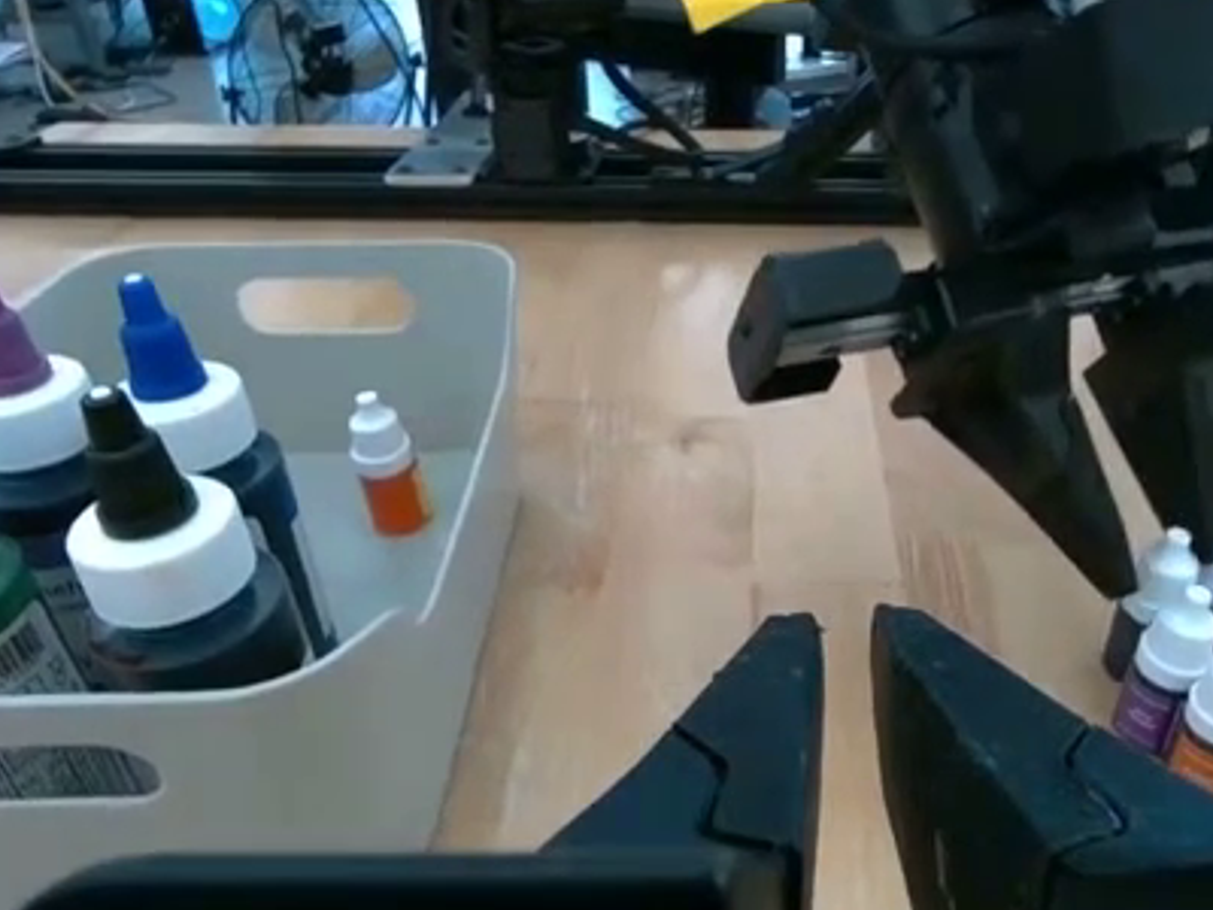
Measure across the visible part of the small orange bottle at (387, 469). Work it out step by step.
True span ~ 4.9 cm
Edges: (362, 392), (410, 536)
Span in the image = sqrt((410 - 362)**2 + (536 - 392)**2) = 152 px
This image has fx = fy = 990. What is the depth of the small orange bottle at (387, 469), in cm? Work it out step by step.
Distance = focal length * true span / span in the image = 990 * 4.9 / 152 = 31.9 cm
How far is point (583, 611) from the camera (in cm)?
29.4
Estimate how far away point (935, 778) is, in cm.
8.1
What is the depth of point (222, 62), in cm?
351.0
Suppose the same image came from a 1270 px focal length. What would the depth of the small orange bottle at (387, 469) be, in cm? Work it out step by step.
Distance = focal length * true span / span in the image = 1270 * 4.9 / 152 = 40.9 cm
